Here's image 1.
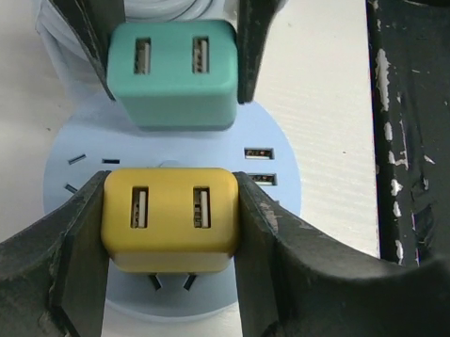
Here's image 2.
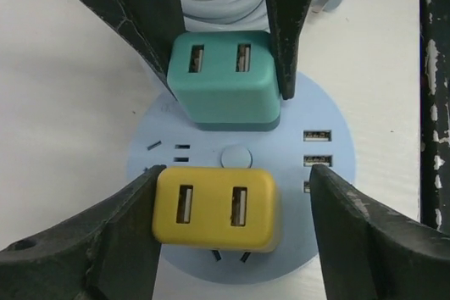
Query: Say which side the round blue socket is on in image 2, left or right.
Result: Right.
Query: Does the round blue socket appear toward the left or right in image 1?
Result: Left.
